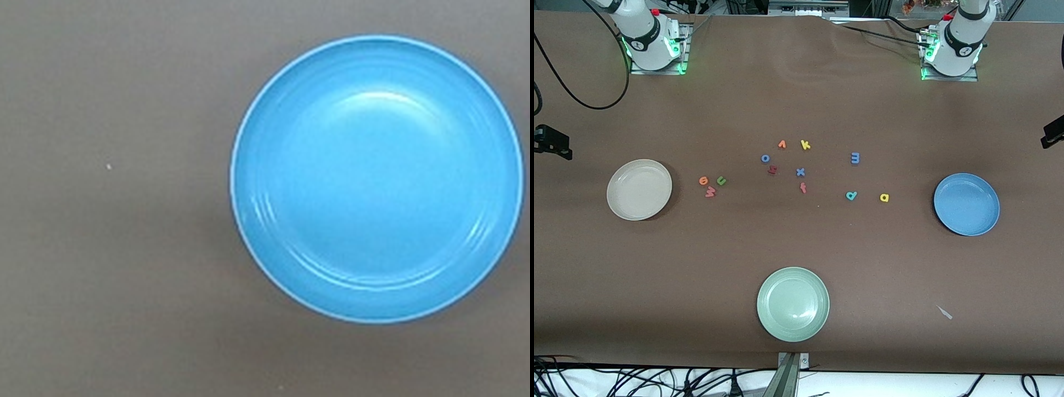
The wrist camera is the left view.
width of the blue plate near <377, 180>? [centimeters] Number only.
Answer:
19.8
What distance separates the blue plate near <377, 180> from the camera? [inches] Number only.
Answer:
22.5
